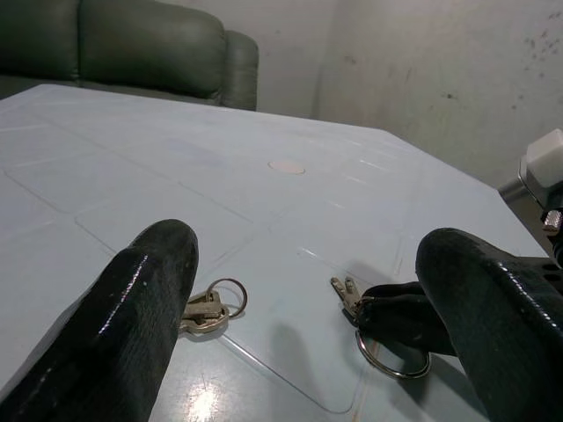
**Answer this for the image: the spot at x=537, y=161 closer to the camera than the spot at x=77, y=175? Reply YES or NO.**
YES

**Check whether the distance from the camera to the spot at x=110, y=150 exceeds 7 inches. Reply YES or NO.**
YES

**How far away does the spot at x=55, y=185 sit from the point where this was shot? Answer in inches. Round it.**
12

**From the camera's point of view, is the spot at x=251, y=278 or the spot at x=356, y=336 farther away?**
spot at x=251, y=278

